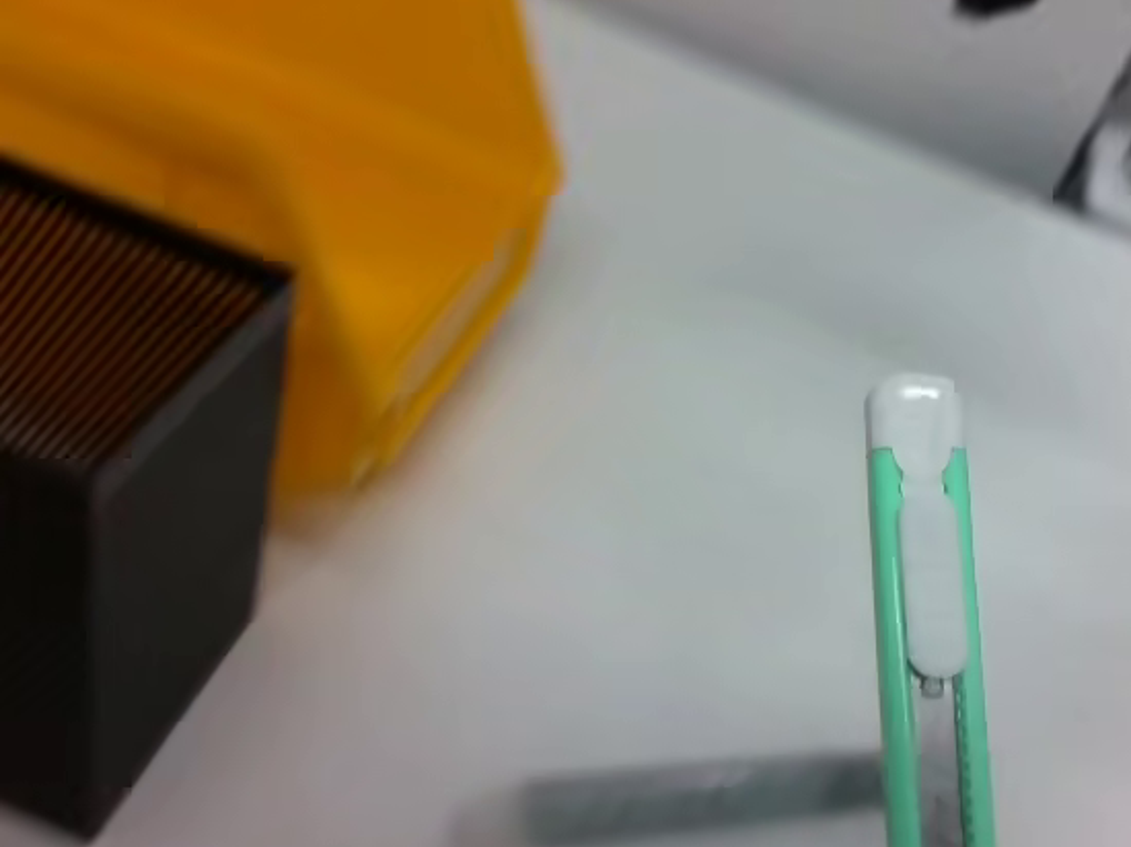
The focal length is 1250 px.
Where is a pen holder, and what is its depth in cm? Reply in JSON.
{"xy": [103, 467], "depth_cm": 20.5}
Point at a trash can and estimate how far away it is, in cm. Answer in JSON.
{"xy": [270, 200], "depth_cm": 27.7}
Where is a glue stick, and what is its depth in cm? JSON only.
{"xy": [700, 796], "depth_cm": 30.7}
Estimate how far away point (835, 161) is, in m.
0.600
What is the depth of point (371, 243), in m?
0.425
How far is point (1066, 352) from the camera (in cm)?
52.8
